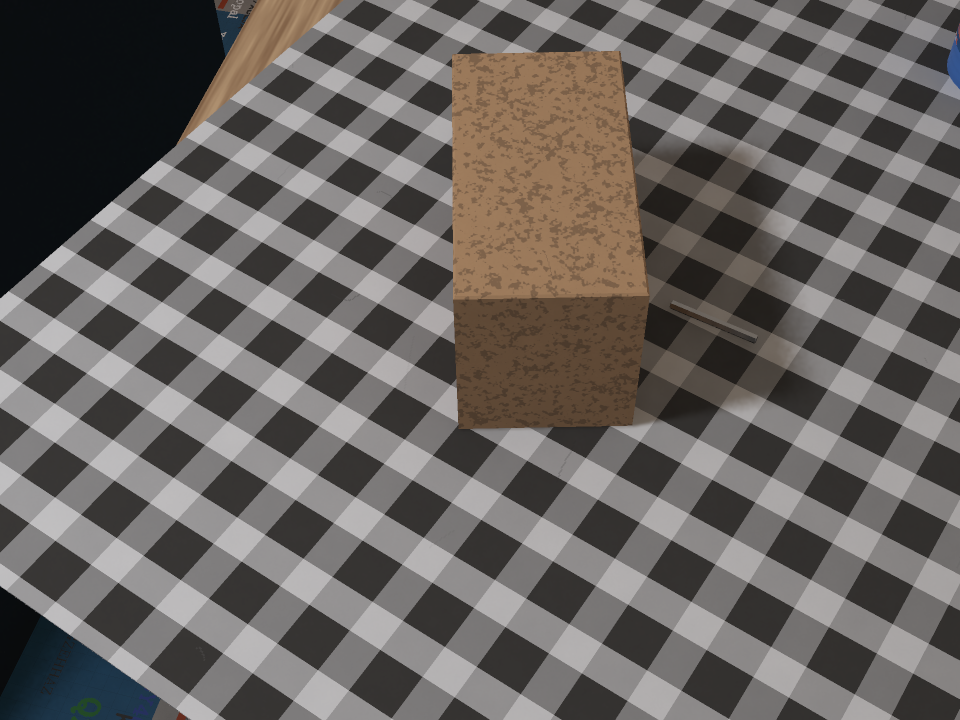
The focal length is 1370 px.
(1) Say the depth of the surface at (444, 312). I need it in inches. Roughly is fine. Number only.
Solution: 21
(2) How far is the box at (545, 242) from where the picture was taken? I need it in inches. Roughly is fine. Number only.
Solution: 18
(3) I'm checking: the surface at (498, 217) further than 30in from the camera? (yes/no)
Solution: No.
(4) Which is closer to where the photo was taken from, the surface at (917, 717) or the surface at (262, 399)?
Solution: surface at (917, 717)
(5) Distance from camera to the surface at (515, 184): does it exceed 10in? (yes/no)
Solution: Yes.
